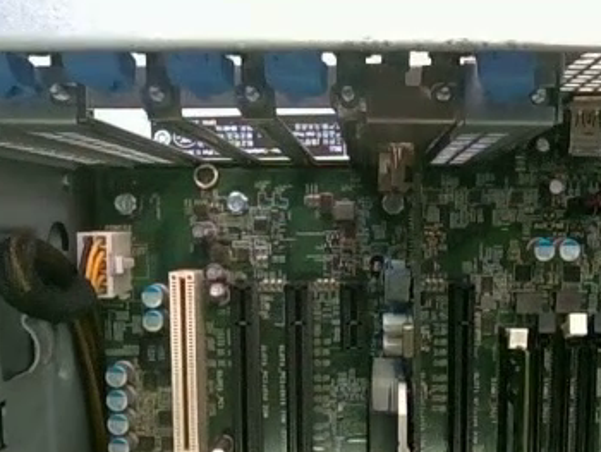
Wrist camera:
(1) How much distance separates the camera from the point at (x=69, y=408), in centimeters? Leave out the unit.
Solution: 25
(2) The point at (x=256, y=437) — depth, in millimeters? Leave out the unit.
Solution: 258
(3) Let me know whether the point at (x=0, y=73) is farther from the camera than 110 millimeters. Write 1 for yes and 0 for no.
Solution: 1
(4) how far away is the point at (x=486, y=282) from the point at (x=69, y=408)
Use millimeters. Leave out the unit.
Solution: 160
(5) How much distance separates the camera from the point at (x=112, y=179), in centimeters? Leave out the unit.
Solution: 26
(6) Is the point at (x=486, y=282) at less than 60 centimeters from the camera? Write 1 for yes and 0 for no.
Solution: 1
